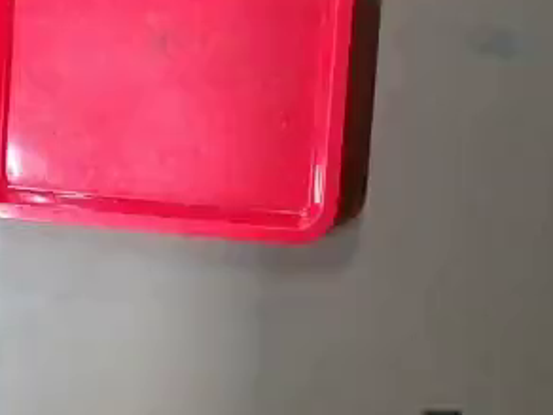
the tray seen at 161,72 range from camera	63.6 centimetres
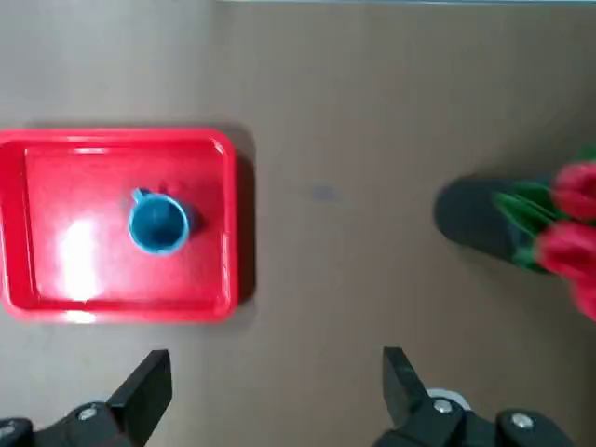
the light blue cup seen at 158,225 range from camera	50.7 centimetres
